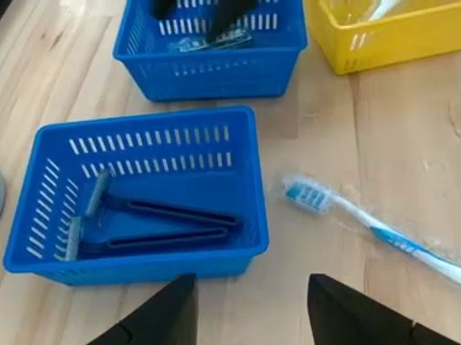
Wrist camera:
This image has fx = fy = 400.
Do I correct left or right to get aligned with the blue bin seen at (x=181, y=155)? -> left
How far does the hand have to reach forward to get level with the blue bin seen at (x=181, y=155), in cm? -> 20.5 centimeters
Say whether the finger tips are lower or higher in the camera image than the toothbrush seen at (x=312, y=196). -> lower
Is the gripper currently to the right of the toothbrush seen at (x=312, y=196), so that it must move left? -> no
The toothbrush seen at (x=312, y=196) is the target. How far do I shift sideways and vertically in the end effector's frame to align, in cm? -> right: 5.7 centimeters and down: 2.4 centimeters
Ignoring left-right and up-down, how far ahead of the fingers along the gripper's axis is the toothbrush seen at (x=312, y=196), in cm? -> 18.4 centimeters
